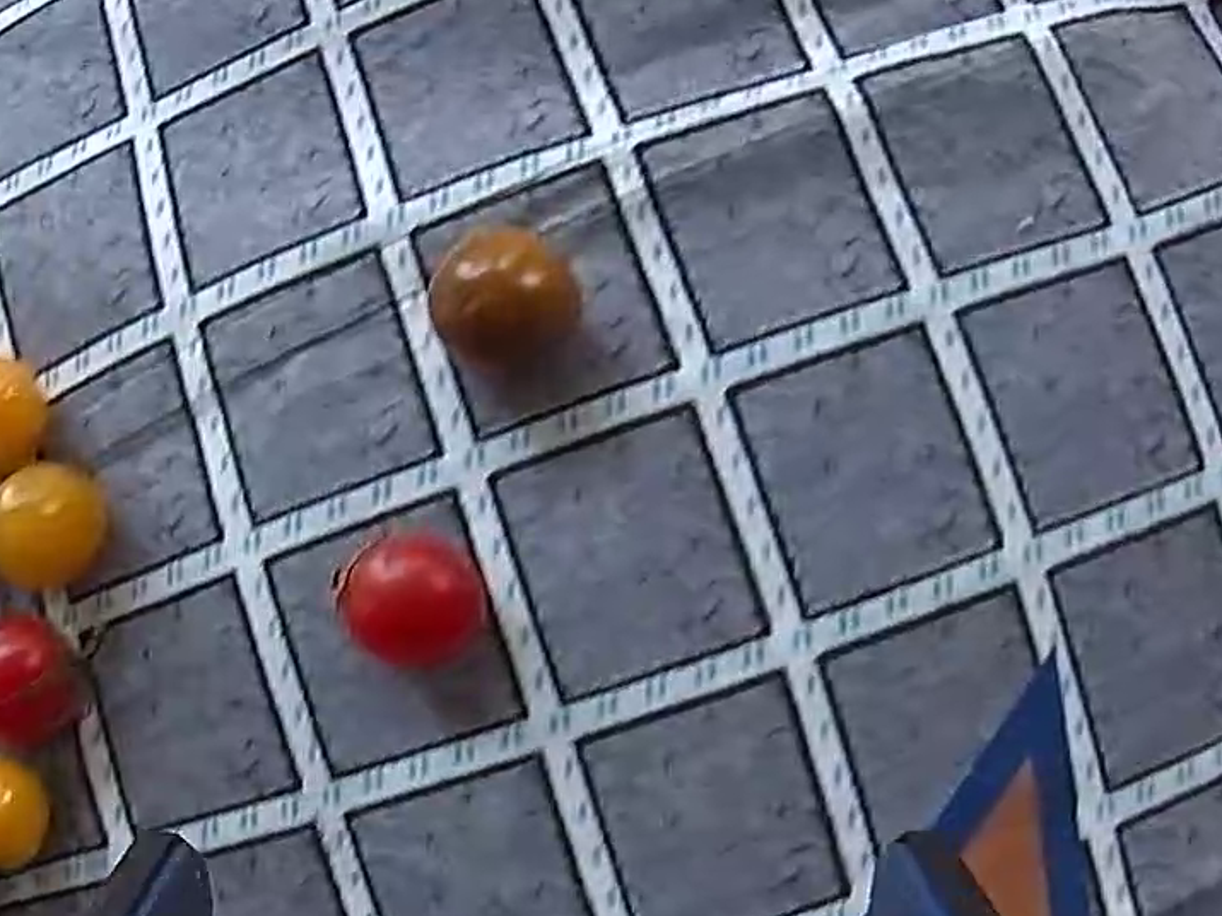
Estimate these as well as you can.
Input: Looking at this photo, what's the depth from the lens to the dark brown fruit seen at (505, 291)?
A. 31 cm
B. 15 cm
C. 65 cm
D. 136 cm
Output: B
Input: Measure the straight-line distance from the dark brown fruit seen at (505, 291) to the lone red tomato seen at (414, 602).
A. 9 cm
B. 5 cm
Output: B
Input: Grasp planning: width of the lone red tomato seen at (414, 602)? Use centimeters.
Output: 2 cm.
